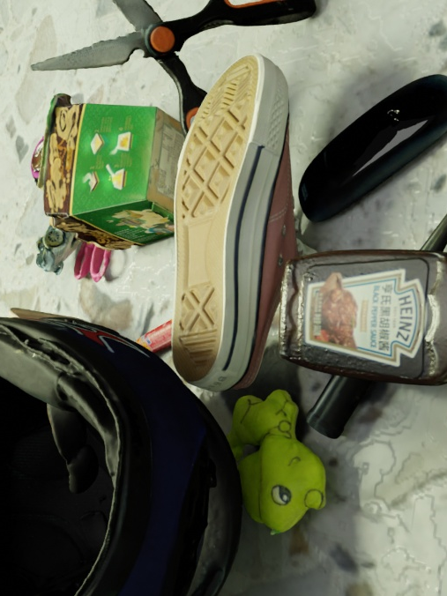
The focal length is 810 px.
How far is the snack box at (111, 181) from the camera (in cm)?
69.1
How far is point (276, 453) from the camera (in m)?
0.551
